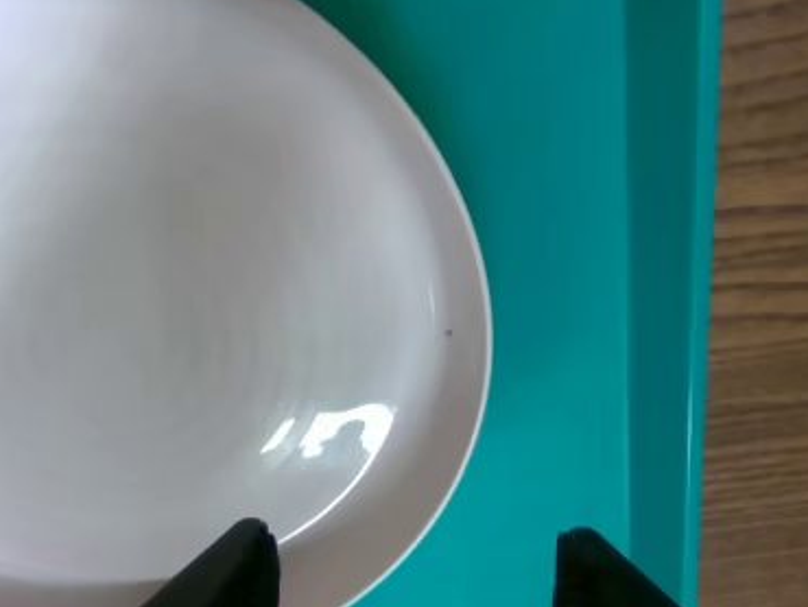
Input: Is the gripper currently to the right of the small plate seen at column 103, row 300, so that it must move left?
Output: yes
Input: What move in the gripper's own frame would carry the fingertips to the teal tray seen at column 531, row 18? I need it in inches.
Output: right by 1.0 inches / up by 2.4 inches / forward by 4.0 inches
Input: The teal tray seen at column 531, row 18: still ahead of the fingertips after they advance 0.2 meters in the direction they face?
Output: no
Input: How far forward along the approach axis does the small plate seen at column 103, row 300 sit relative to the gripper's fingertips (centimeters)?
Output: 8.4 centimeters
